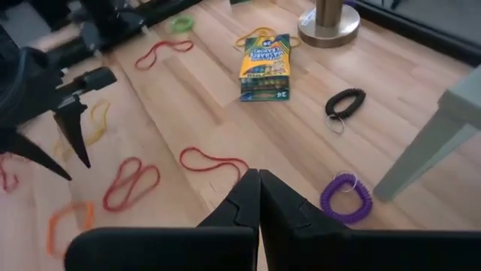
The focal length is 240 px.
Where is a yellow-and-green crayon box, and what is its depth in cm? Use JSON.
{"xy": [266, 67], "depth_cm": 35.6}
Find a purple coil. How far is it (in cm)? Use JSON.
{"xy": [346, 178], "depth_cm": 26.1}
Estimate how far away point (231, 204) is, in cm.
7.1
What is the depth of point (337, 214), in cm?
24.4
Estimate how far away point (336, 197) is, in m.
0.256
